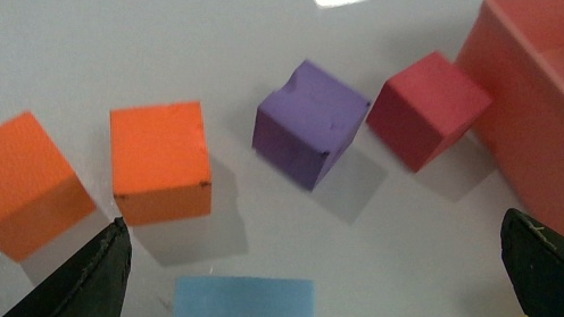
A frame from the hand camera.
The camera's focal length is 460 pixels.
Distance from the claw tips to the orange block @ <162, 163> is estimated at 0.19 m.
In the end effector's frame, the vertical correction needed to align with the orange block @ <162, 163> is 0.09 m down.
